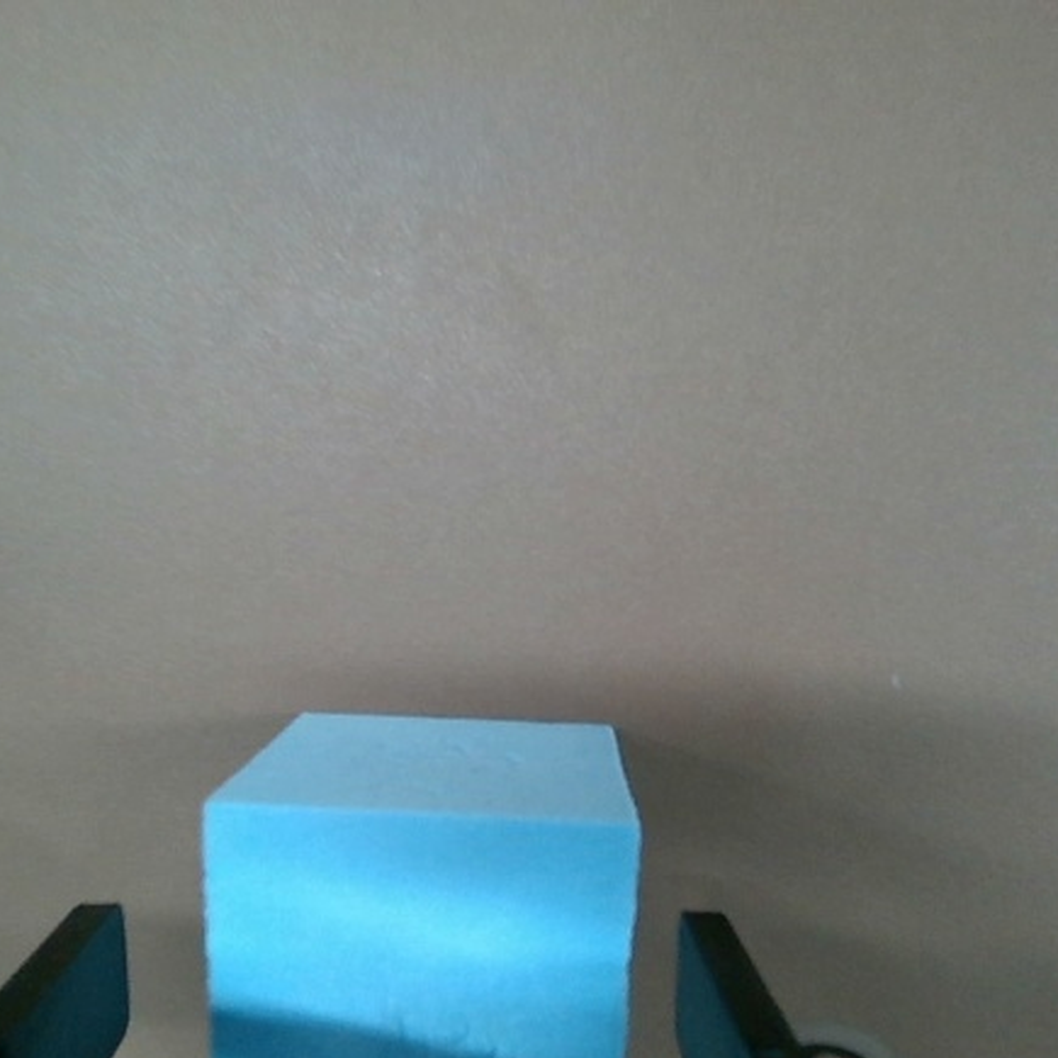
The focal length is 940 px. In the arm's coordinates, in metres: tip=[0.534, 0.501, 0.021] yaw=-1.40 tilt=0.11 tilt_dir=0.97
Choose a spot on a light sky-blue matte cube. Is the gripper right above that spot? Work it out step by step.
Light sky-blue matte cube: pixel (419, 937)
Spot straight below the gripper: (411, 930)
Gap right in the image ~ 0.006 m
Gap up in the image ~ 0.013 m
Image right, in the arm's axes = (cos(yaw), sin(yaw)) = (cos(-1.40), sin(-1.40)) = (0.170, -0.985)
Image up, in the arm's axes = (-sin(yaw), cos(yaw)) = (0.985, 0.170)
Move = gap right * image right + gap up * image up = 0.006 * (0.170, -0.985) + 0.013 * (0.985, 0.170) = (0.014, -0.004) m
Target = tip + move = (0.534, 0.501) + (0.014, -0.004) = (0.548, 0.497) m
Length of the move = sqrt(0.014**2 + (-0.004)**2) = 0.015 m
Lined up (within 0.02 m)? 0.015 < 0.02, so yes
